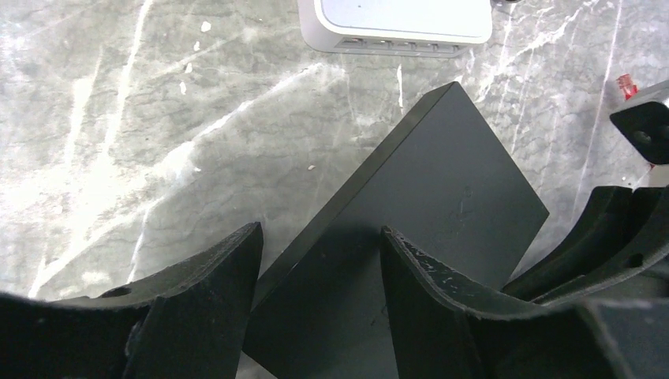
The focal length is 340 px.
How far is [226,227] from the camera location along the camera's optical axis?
0.497ft

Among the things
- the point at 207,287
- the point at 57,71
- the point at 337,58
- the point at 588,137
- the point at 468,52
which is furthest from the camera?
the point at 588,137

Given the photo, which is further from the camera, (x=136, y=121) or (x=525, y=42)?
(x=525, y=42)

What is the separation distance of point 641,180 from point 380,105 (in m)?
0.253

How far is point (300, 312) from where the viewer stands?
0.139 m

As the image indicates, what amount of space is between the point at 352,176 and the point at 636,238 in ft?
0.443

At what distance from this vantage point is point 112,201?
0.135m

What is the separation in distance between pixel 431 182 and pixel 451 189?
0.012 meters

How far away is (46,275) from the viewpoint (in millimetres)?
126

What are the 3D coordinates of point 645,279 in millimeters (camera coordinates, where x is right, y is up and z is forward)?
(138, -39, 149)

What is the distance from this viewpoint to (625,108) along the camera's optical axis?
0.619 ft

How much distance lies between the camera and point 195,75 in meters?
0.147

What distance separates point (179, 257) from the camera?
0.144 metres

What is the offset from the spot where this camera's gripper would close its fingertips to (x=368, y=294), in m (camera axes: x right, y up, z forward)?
(0.022, -0.028, 0.002)

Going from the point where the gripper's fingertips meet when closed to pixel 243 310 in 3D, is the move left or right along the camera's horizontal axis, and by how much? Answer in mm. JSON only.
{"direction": "left", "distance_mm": 26}

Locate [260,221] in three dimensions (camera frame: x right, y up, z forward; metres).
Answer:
(-0.034, -0.014, 0.157)

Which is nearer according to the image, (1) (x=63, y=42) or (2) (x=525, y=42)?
(1) (x=63, y=42)

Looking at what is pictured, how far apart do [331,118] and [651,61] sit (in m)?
0.302

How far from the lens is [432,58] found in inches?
7.75

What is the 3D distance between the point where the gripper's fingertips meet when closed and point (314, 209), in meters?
0.021

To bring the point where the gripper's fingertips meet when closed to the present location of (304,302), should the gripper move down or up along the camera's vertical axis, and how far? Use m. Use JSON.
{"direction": "down", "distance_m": 0.028}

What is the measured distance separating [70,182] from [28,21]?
61 mm

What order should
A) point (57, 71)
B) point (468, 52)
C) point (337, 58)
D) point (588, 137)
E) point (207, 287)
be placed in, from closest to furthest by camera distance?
point (207, 287) → point (57, 71) → point (337, 58) → point (468, 52) → point (588, 137)

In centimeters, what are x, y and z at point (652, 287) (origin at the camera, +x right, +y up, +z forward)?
(14.2, -4.3, 15.0)

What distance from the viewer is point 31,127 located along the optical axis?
125mm

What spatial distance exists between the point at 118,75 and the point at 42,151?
4.0cm

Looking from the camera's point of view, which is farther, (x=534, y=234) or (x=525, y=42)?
(x=525, y=42)
